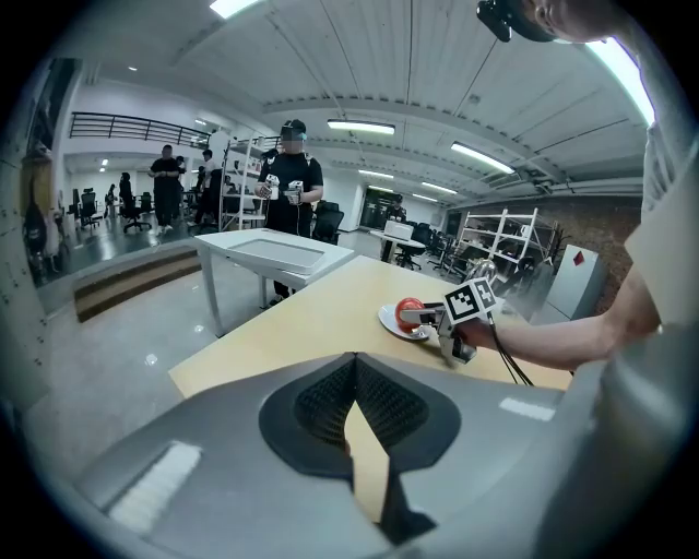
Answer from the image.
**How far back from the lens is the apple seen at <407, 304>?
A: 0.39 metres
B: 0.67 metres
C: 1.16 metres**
A

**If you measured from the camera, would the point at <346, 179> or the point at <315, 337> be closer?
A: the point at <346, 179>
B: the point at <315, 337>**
B

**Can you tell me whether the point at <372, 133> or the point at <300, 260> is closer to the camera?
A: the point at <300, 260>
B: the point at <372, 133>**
A

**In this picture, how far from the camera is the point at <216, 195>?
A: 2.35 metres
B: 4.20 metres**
A

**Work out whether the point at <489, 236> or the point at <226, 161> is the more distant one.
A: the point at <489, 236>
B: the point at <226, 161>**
A

